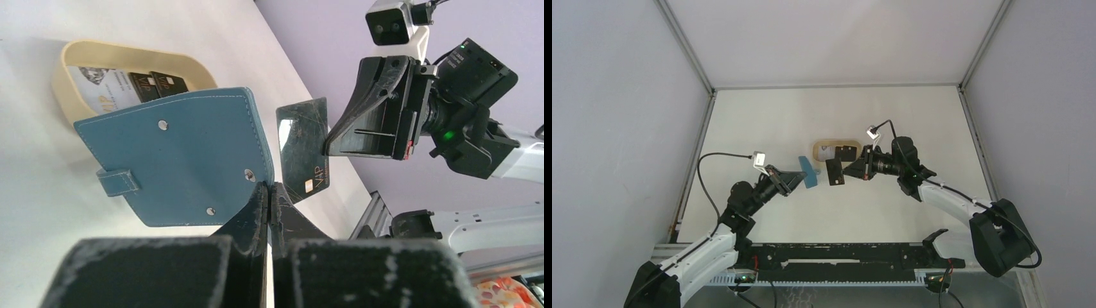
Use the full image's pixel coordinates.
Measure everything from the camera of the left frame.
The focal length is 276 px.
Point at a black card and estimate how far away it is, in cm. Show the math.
Position in the image: (304, 146)
Opposite edges: (300, 102), (309, 196)
Span in pixels = √((309 - 300)² + (196 - 102)²) = 94 px
Actual span ≈ 8.3 cm
Distance from the camera = focal length · actual span / span in pixels = 276 · 8.3 / 94 = 24.4 cm
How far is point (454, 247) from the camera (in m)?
0.448
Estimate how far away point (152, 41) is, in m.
0.400
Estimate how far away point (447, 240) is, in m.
0.440
